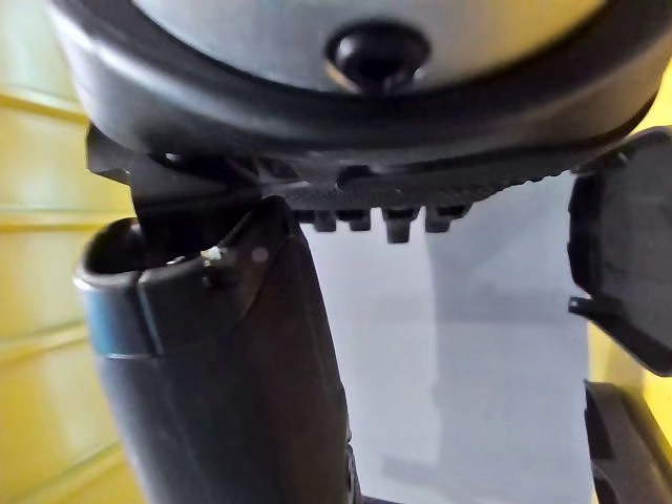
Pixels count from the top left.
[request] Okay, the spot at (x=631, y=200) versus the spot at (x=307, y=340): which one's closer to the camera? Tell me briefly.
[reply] the spot at (x=307, y=340)
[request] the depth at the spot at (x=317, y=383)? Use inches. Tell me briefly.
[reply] Depth: 2.6 inches.
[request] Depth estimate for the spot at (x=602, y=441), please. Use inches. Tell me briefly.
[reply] Somewhere near 4.8 inches.
